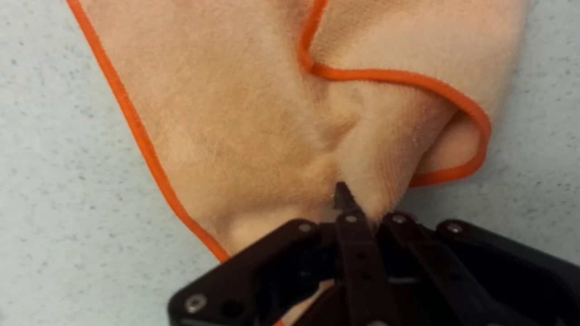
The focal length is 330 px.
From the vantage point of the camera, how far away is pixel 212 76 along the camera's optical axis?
0.155 metres

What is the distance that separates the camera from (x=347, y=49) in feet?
0.490

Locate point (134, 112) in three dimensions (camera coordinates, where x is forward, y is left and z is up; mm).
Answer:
(161, 76, 25)

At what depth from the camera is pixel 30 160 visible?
17.6 centimetres

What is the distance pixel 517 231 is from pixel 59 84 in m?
0.251

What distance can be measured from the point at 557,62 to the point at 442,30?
0.064 metres

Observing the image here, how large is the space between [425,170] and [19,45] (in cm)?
20.4

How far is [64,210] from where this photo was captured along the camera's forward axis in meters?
0.183

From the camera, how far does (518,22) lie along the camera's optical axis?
145 millimetres

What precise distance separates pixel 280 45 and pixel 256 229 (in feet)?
0.294

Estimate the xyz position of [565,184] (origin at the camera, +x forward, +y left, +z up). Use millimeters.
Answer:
(174, -143, -10)

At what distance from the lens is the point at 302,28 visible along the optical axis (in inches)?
5.82

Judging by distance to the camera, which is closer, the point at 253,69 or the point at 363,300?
the point at 363,300

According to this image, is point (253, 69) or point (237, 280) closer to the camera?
point (237, 280)

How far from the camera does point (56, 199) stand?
0.182 metres

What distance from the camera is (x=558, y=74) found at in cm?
15.8

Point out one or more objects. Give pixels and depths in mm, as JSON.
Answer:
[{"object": "cloth", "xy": [236, 127], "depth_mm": 161}]

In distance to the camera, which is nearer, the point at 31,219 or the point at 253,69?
the point at 253,69
